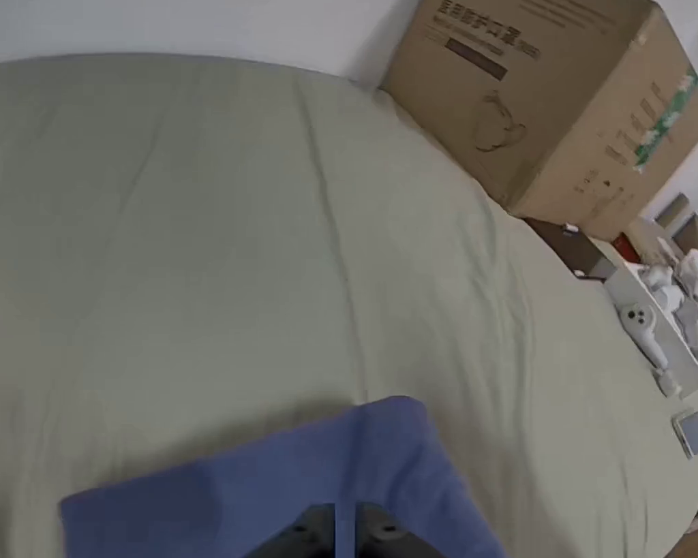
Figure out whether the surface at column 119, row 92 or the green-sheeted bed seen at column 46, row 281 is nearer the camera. The green-sheeted bed seen at column 46, row 281
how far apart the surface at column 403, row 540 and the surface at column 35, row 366 26.3 cm
